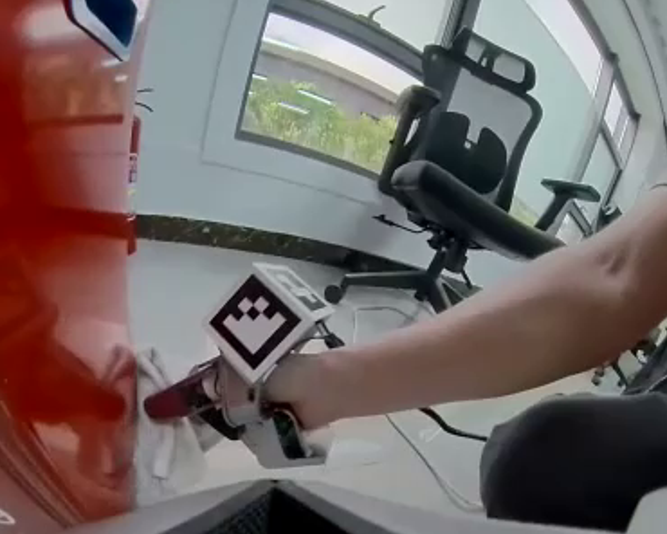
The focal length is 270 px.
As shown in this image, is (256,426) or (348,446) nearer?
(256,426)

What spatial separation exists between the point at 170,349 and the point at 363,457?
37.6 centimetres

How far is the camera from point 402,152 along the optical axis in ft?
2.758

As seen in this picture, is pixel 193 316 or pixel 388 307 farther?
pixel 388 307

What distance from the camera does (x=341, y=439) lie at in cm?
36.2

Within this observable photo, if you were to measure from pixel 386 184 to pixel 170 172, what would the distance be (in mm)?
691

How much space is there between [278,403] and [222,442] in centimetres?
17.2

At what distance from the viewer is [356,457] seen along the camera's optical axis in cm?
33.9

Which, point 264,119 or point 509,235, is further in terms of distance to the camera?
point 264,119

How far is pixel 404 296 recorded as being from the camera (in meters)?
1.150

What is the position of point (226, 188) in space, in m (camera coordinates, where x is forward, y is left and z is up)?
(0.918, 0.356, 0.286)

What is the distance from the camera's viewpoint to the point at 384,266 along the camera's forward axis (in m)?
1.322

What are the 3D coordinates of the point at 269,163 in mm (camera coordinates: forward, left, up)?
(952, 208, 368)

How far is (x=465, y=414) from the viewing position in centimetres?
54.4

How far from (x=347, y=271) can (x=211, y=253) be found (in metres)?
0.567

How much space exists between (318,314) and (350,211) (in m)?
0.983

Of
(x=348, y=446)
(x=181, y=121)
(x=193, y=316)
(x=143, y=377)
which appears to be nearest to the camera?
(x=143, y=377)

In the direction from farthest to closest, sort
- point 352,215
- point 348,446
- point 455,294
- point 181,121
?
1. point 352,215
2. point 455,294
3. point 181,121
4. point 348,446

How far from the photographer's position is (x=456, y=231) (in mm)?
811

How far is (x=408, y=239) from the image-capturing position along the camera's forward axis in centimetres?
131.7

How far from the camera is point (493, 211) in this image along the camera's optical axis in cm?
64.1

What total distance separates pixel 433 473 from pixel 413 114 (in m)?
0.864

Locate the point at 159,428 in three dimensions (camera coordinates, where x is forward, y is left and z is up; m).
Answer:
(0.201, 0.171, -0.156)
